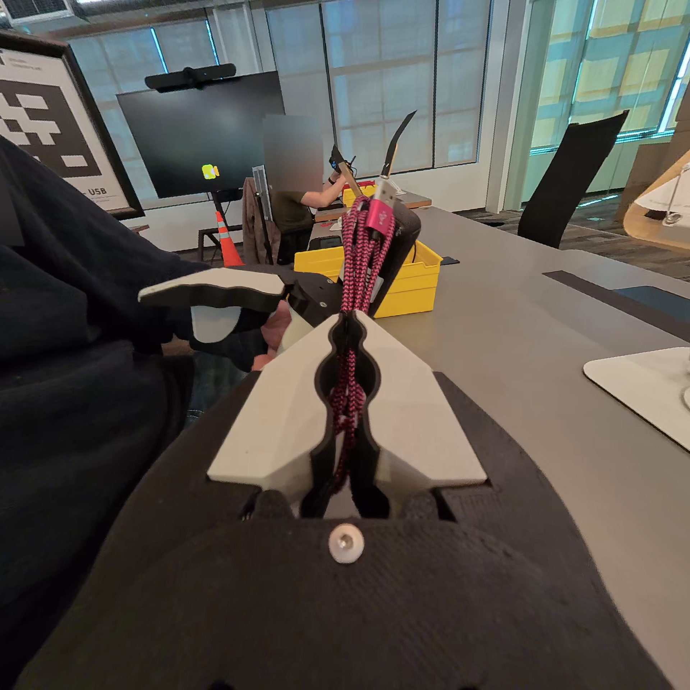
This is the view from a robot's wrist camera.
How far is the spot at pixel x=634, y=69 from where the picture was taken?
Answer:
158.4 in.
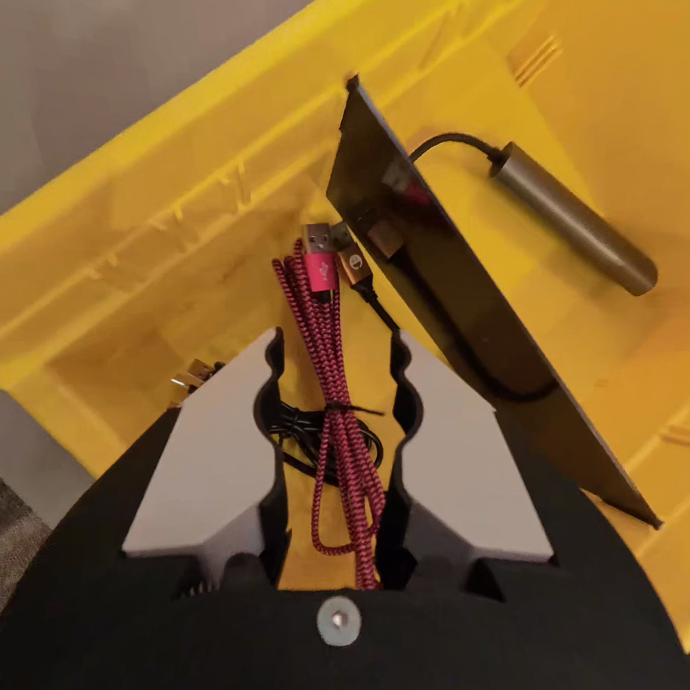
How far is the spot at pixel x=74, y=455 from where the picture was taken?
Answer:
4.9 in.
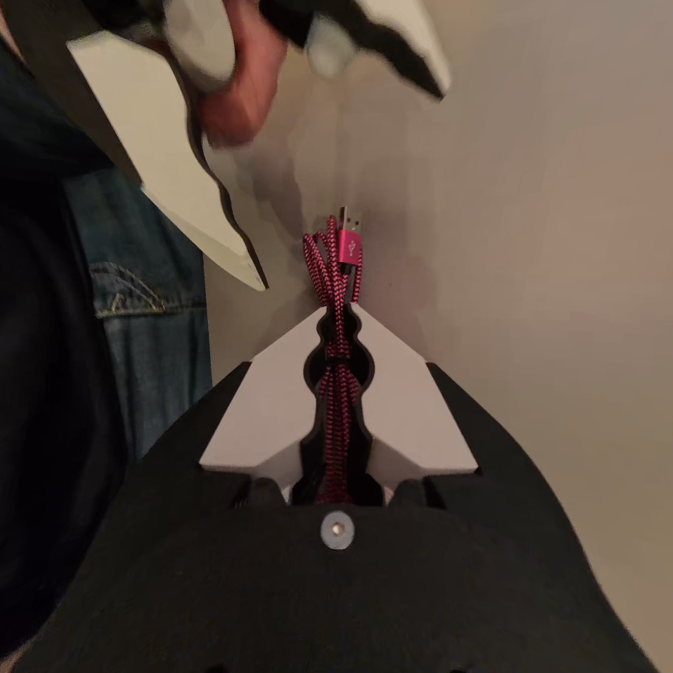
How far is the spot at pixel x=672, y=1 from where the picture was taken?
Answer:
6.1 in.
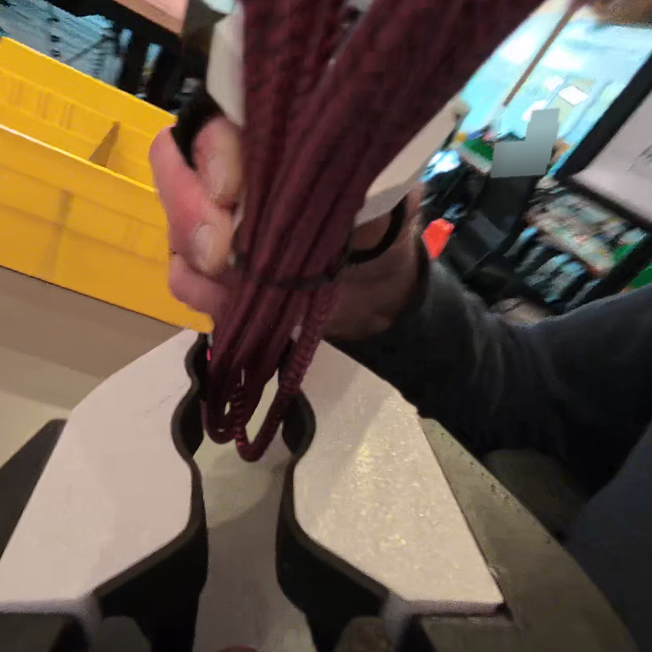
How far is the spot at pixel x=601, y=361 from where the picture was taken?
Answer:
14.8 in.
